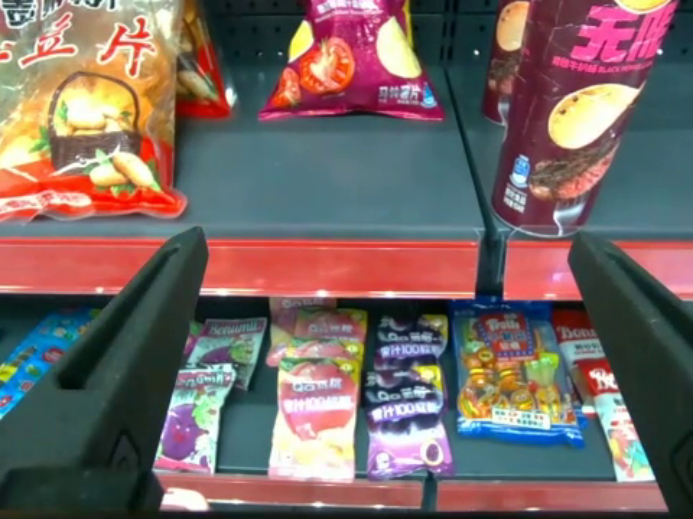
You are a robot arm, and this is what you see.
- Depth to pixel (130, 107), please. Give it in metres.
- About 0.331 m
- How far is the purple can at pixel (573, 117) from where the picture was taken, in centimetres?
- About 25.3 cm
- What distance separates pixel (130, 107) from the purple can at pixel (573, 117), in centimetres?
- About 28.6 cm
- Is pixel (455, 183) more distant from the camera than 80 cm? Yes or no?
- No
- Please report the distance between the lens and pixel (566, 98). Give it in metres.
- About 0.249 m
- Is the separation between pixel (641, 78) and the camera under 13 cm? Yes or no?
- No
